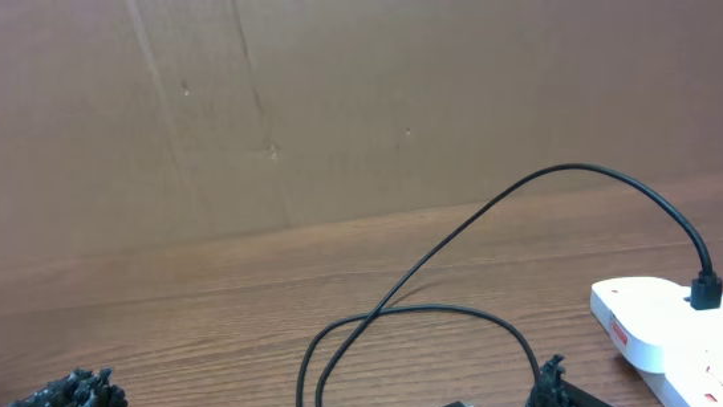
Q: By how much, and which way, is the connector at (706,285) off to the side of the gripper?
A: right 23.1 cm
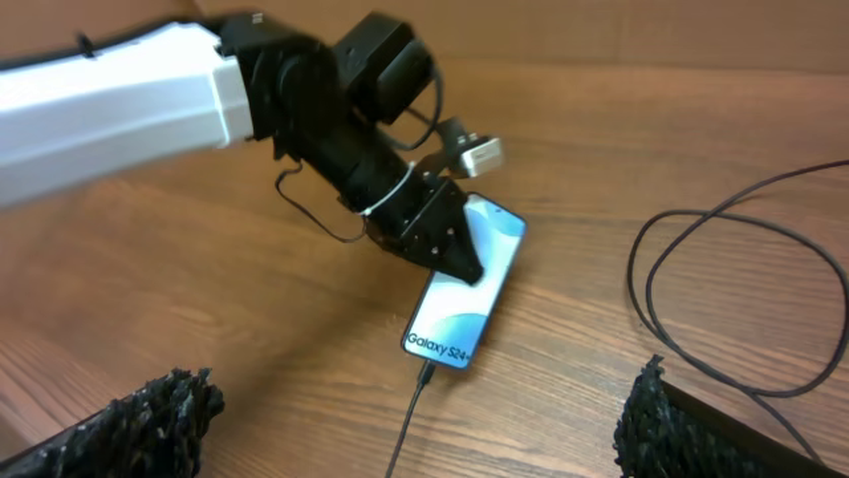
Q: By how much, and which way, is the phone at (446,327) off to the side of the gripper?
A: right 2.3 cm
